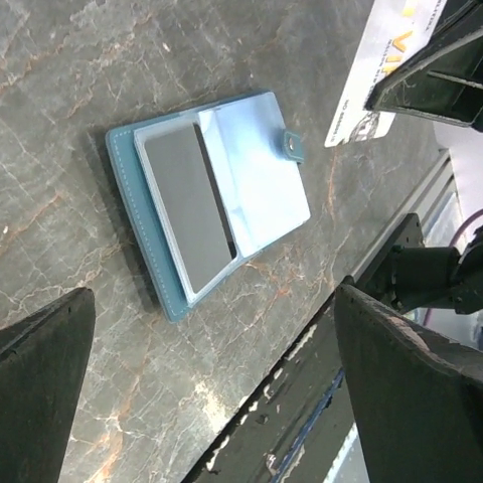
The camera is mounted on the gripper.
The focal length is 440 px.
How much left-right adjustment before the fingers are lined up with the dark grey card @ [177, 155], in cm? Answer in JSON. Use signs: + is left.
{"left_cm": 2.0}

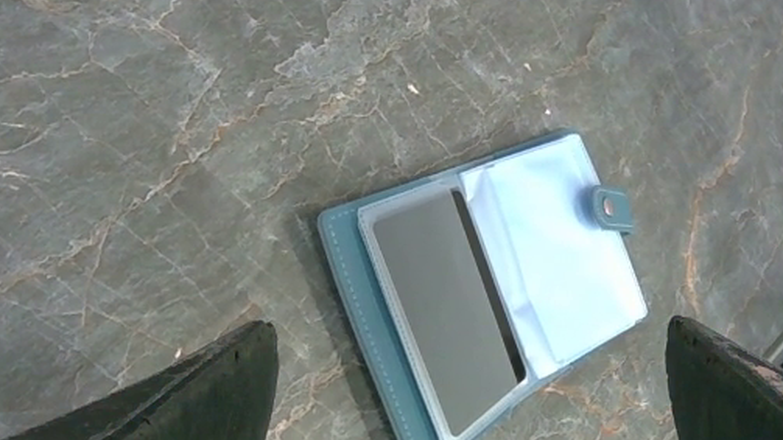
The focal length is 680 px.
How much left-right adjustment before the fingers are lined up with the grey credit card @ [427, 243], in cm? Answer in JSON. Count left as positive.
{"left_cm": 1.7}

